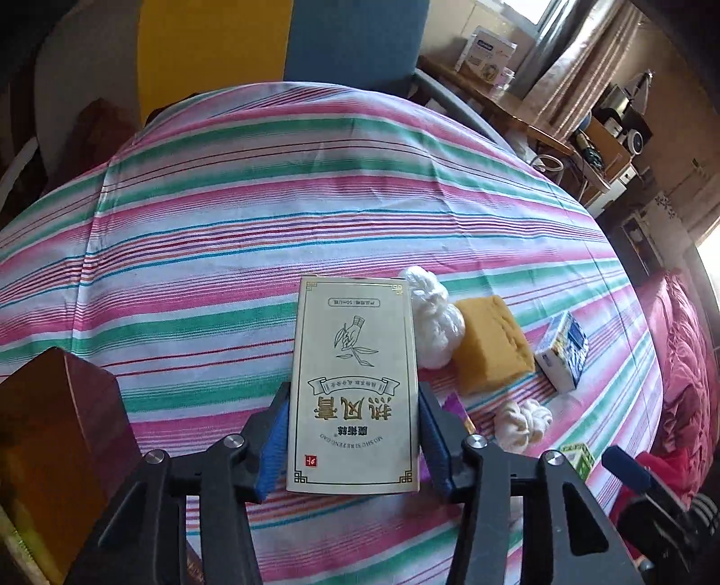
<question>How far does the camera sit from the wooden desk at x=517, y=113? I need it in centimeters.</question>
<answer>74.4 centimeters</answer>
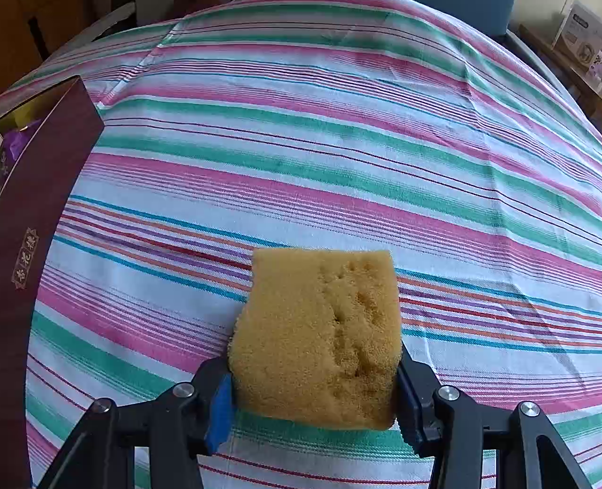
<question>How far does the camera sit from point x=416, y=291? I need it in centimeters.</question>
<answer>13.4 centimeters</answer>
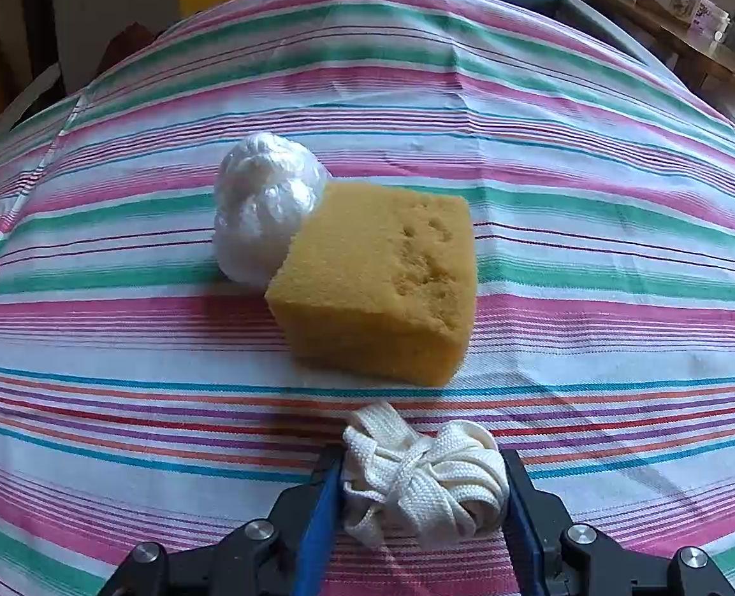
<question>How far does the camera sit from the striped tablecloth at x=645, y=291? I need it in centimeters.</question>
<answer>15.0 centimeters</answer>
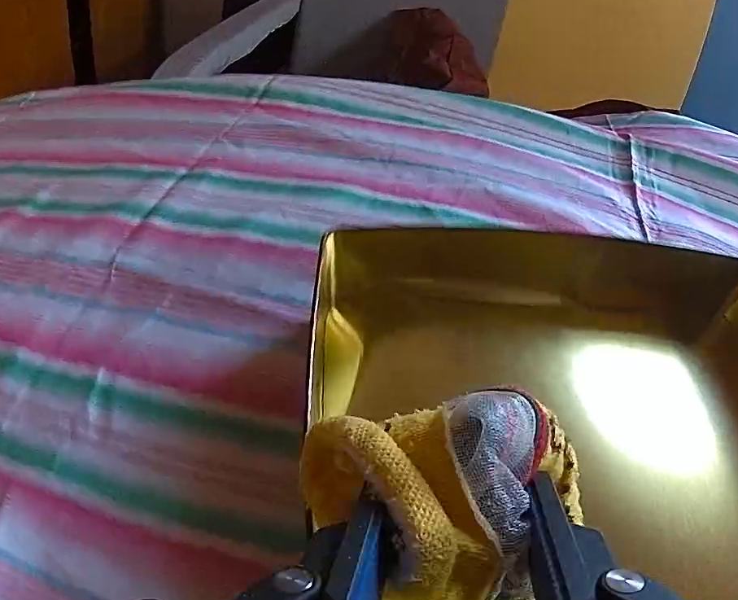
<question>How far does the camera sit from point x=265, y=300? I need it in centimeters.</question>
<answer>27.1 centimeters</answer>
